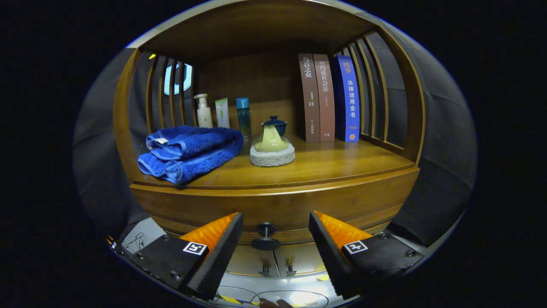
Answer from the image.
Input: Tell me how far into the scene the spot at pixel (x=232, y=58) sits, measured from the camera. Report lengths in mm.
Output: ~361 millimetres.
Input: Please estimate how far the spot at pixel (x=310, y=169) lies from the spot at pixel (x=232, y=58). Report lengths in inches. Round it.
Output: ~20 inches.
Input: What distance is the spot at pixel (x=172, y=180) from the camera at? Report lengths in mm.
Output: ~156 millimetres.
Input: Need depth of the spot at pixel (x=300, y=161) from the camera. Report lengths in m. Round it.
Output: ~0.22 metres.
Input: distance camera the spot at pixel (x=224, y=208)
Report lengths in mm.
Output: ~147 millimetres.
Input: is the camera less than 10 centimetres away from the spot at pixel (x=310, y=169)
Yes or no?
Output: No.
